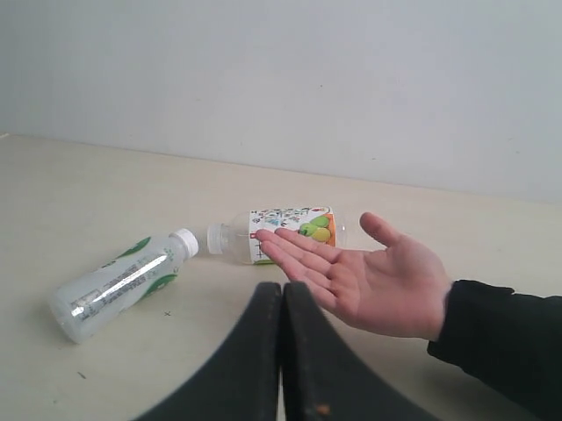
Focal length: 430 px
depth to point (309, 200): 73 centimeters
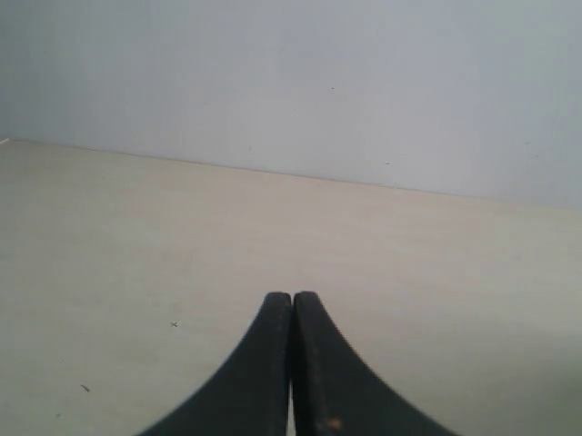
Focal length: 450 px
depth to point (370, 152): 73 centimeters
